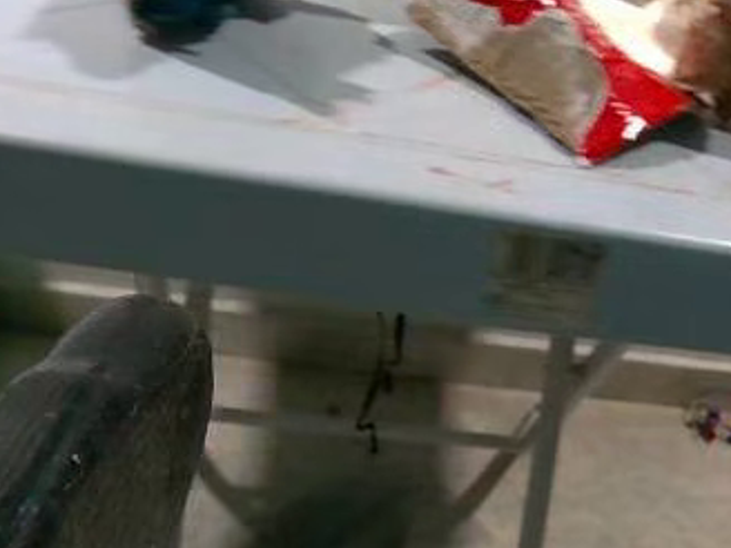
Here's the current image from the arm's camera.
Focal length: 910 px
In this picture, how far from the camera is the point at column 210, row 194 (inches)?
11

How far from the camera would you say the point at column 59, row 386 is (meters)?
0.07

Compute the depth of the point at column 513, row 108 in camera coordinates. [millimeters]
339

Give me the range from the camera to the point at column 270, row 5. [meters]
0.39

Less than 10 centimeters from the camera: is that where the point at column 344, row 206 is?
no

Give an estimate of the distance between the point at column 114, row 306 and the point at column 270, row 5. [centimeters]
31

